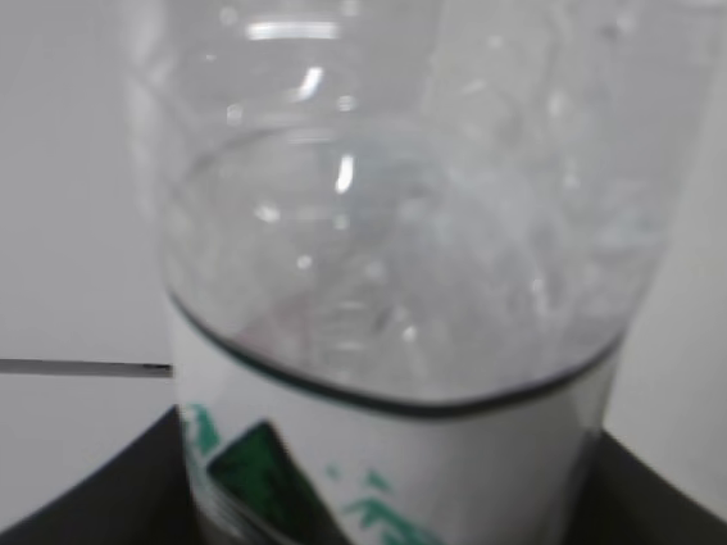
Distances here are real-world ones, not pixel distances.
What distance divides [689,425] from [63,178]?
33.1 cm

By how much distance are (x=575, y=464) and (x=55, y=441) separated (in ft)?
1.054

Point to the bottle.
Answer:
(409, 273)

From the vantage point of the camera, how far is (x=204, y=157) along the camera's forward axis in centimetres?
31.4

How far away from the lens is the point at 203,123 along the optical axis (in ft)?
1.020

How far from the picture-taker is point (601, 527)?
0.083 meters

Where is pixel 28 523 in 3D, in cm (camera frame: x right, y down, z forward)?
(-3.7, 2.8, 7.3)

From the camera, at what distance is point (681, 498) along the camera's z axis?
0.275ft

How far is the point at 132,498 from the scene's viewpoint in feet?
0.259

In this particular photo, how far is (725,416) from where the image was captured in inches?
10.98

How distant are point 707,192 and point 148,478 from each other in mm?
287

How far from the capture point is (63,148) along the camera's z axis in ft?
1.056

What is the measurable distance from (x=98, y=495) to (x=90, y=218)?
280mm

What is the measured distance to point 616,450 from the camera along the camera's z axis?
0.092 metres

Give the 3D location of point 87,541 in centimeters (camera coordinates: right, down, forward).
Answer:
(-2.9, 2.9, 7.0)

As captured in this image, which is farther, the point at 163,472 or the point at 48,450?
the point at 48,450

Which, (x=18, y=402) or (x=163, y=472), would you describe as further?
(x=18, y=402)

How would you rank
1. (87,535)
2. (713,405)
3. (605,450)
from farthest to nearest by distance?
(713,405)
(605,450)
(87,535)
